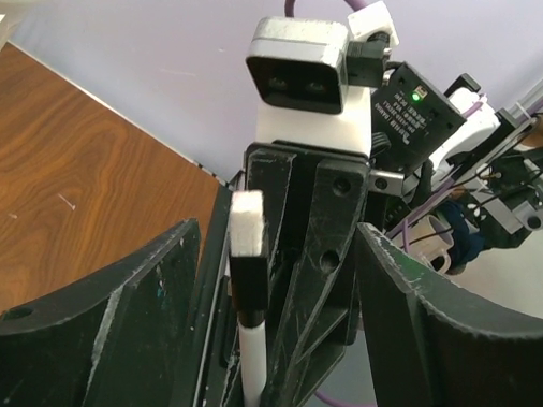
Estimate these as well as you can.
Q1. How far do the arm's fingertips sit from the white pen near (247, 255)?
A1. roughly 1.0in

